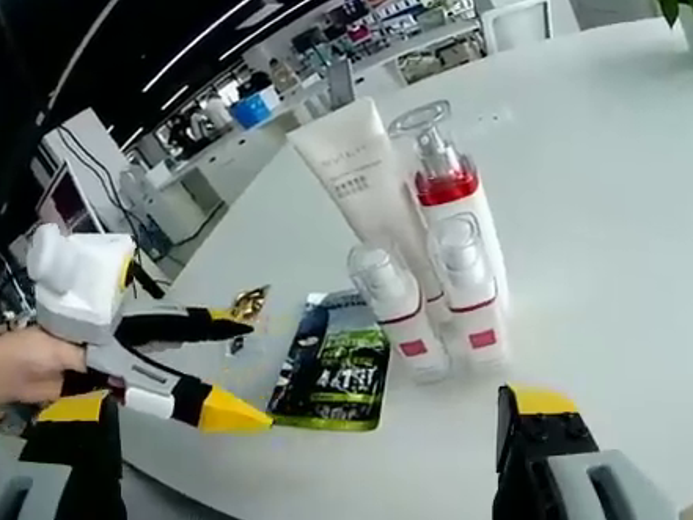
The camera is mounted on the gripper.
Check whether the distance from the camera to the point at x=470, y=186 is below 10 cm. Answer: Nope
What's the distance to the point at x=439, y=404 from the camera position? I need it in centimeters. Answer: Roughly 21.3 cm
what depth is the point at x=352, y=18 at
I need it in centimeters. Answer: Roughly 397.4 cm
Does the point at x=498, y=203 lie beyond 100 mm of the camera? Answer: Yep
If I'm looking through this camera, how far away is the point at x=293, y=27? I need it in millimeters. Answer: Roughly 4181 mm
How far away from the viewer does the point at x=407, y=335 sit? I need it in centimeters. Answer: Roughly 19.3 cm
